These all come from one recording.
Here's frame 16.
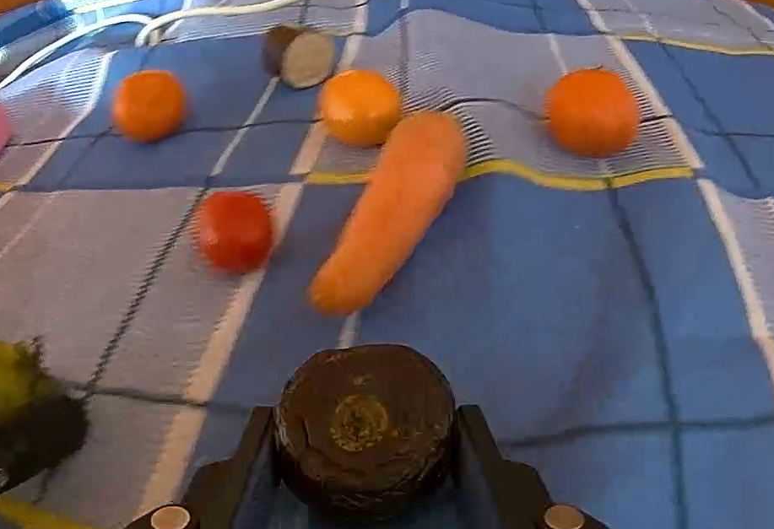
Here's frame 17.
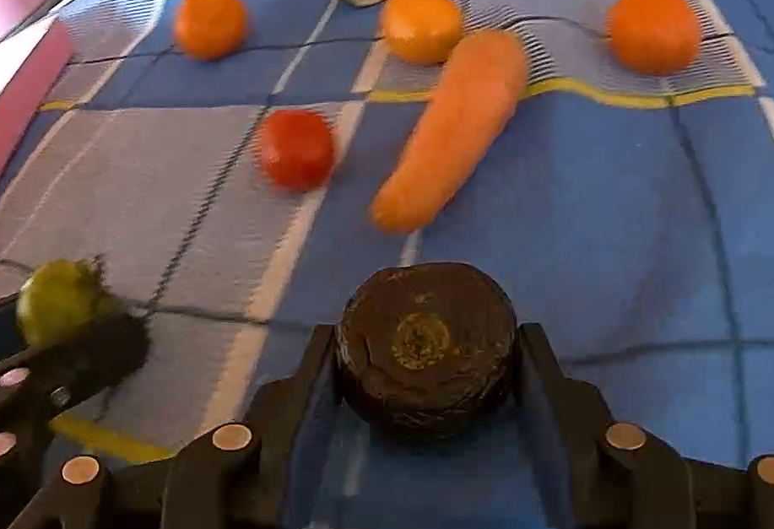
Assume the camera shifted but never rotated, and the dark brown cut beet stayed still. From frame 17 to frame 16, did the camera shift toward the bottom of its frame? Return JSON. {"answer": "no"}
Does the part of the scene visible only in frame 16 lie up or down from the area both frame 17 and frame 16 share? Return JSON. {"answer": "up"}
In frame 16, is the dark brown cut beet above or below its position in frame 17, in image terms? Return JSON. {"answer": "below"}
